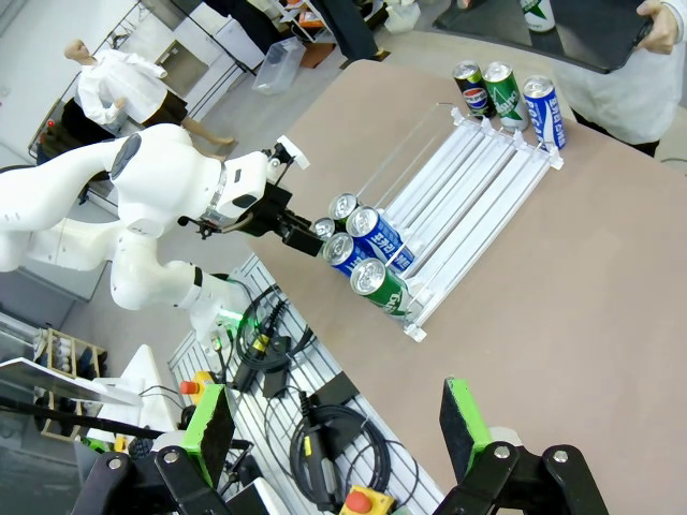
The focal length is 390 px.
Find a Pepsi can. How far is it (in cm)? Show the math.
Pixel: (341, 251)
Opposite edges: (332, 265), (355, 241)
Span in the image = √((355 − 332)² + (265 − 241)²) = 33 px
Physical span ≈ 4.7 cm
Depth = focal length × physical span / span in the image = 390 × 4.7 / 33 = 55.5 cm
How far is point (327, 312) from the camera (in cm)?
71.1
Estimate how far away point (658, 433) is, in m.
0.336
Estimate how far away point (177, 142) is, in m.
0.457
